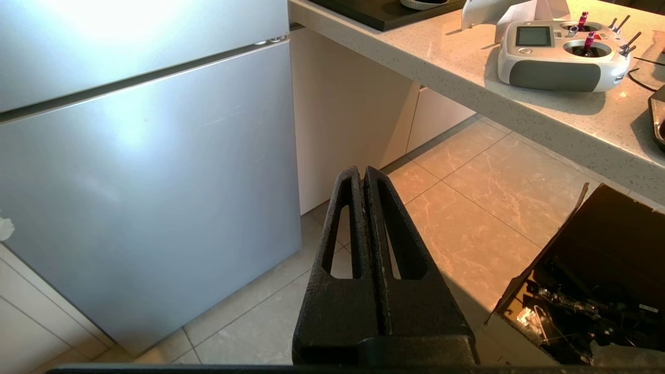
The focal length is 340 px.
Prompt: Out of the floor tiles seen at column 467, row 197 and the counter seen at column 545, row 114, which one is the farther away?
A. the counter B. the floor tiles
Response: B. the floor tiles

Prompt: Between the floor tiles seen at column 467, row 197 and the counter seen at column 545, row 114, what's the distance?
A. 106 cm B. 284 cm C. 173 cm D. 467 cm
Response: A. 106 cm

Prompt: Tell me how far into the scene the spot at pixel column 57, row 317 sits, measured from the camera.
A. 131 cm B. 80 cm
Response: B. 80 cm

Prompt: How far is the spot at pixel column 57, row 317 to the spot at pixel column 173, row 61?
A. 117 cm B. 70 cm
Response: B. 70 cm

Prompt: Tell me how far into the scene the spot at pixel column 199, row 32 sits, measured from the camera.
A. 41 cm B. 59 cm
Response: B. 59 cm

